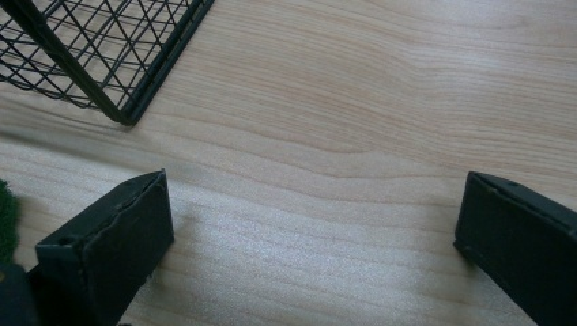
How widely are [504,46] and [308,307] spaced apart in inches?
5.60

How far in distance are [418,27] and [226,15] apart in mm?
93

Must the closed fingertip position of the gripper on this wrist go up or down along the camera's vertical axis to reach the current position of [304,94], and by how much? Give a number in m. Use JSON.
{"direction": "up", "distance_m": 0.035}

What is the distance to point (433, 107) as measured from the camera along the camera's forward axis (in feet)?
0.39

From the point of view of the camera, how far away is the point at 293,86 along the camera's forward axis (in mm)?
124

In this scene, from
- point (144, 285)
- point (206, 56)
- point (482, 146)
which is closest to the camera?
point (144, 285)

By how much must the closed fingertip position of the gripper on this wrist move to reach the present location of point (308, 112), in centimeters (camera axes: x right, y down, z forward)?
(-0.1, -2.7, 0.5)

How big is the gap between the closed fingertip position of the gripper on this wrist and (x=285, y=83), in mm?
43

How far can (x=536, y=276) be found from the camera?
0.204 ft

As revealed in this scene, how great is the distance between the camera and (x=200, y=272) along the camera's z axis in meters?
0.09

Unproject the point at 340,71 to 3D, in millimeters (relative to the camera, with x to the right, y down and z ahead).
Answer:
(23, -40, 128)

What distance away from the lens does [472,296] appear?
8.7 centimetres

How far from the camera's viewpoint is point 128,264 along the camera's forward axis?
0.206 ft

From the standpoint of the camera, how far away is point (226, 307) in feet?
0.28

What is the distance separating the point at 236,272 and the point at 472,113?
0.11 m

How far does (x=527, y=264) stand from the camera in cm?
6.4

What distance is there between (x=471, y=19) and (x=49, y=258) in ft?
0.60

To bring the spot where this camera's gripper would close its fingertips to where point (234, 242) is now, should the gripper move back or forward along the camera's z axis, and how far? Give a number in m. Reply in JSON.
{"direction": "back", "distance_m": 0.018}

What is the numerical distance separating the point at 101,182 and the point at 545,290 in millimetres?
128

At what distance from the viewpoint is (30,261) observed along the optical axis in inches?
3.53

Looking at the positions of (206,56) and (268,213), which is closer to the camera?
(268,213)

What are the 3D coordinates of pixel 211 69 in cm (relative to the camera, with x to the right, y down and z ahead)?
(-3.3, -4.0, 12.8)

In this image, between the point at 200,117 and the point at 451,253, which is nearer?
the point at 451,253

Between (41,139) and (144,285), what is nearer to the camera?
(144,285)

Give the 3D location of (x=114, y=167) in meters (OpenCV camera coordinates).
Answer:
(-0.063, 0.002, 0.107)

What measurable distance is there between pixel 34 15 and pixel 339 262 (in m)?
0.10

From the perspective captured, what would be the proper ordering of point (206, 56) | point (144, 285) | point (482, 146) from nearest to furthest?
point (144, 285), point (482, 146), point (206, 56)
